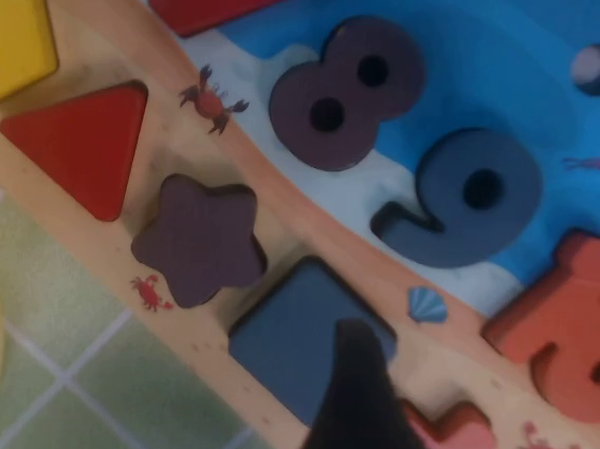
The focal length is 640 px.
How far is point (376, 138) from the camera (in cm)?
16.4
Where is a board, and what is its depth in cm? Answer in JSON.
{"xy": [515, 43], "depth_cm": 16.3}
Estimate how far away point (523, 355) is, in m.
0.167
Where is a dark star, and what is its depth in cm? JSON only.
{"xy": [198, 241], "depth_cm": 17.1}
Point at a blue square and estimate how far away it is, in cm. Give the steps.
Position in the image: (293, 330)
Opposite edges: (267, 387), (358, 296)
Span in the image = √((358 - 267)² + (387 - 296)²) = 129 px
Real span ≈ 3.6 cm
Distance = focal length · real span / span in the image = 640 · 3.6 / 129 = 17.9 cm
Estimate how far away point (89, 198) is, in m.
0.173
